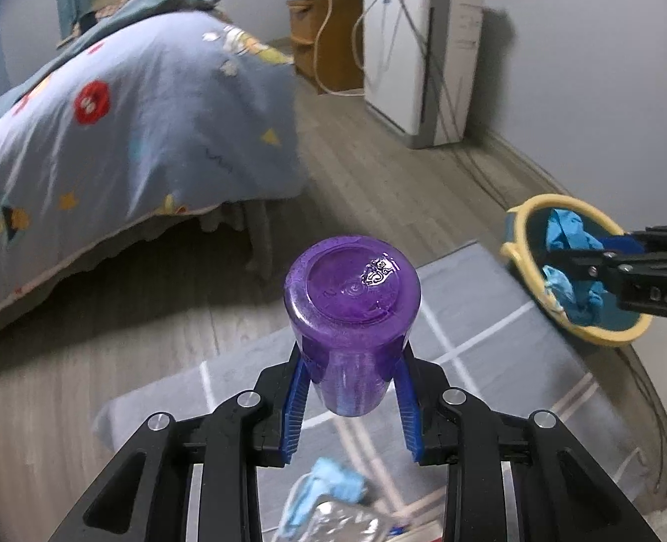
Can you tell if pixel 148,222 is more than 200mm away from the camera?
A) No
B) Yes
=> B
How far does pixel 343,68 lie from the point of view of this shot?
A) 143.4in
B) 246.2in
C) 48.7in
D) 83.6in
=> C
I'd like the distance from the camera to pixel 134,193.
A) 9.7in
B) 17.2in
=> B
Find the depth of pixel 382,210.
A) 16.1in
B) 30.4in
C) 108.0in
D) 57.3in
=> B
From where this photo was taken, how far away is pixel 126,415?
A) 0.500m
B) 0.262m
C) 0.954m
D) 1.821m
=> B
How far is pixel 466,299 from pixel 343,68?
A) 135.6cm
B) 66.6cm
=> A
